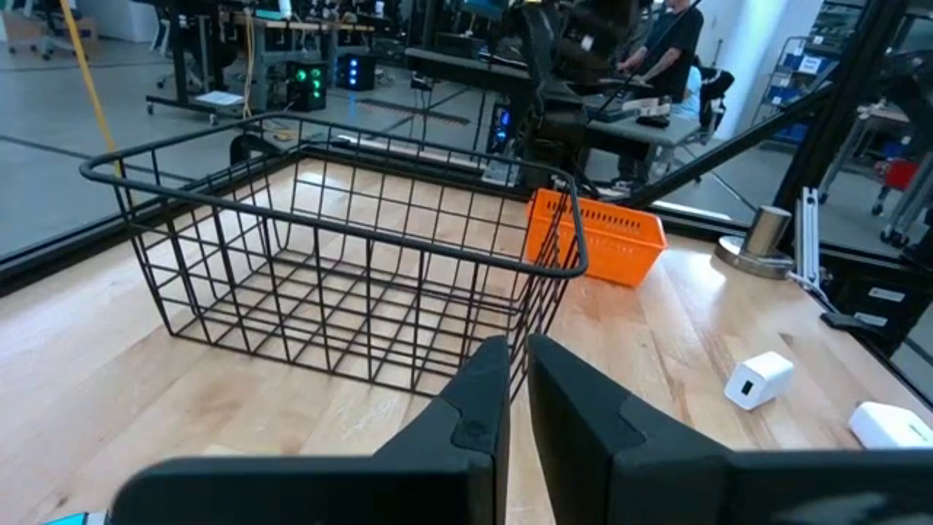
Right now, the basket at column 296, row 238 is 16.6 in from the gripper tips.
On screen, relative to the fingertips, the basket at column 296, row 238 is higher.
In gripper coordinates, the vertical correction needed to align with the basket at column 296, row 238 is 3.2 in down.
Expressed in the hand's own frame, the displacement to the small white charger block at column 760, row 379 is 8.0 in to the right, 5.5 in down and 7.9 in forward.
